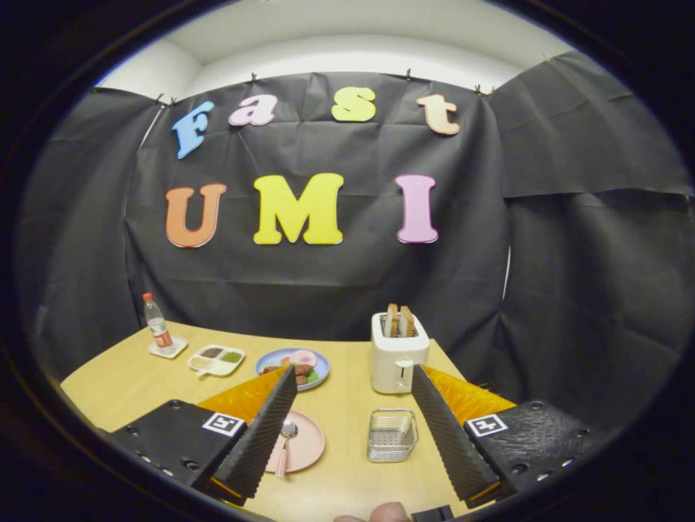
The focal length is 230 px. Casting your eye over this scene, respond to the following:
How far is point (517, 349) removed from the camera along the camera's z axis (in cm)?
66.4

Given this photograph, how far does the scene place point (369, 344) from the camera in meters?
0.722

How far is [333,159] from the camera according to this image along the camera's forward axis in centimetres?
84.1

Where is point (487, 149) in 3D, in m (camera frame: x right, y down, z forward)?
(0.627, -0.593, 0.804)

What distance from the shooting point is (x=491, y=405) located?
0.235ft

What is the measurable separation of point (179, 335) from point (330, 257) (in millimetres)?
691

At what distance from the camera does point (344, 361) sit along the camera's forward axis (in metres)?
0.624

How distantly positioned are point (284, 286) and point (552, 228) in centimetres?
102.3

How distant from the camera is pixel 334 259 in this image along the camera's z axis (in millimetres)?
862

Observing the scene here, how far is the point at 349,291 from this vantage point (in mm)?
865

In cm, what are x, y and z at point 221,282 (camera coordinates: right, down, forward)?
(-51.5, 9.6, 84.4)

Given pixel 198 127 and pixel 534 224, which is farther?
pixel 198 127

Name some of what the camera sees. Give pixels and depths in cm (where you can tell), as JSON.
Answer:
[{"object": "pink plate", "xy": [308, 444]}, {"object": "wooden table", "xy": [132, 380]}, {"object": "sectioned tray", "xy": [217, 359], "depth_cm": 53.1}, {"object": "wire cutlery holder", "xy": [392, 435]}, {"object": "bottle", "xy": [158, 324]}, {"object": "white toaster", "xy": [398, 355], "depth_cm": 42.6}]

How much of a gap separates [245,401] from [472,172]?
1.076 meters

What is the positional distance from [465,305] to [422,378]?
2.817 ft

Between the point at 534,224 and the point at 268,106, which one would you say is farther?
the point at 268,106

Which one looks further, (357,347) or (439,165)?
(439,165)

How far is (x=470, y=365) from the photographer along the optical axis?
0.844 m
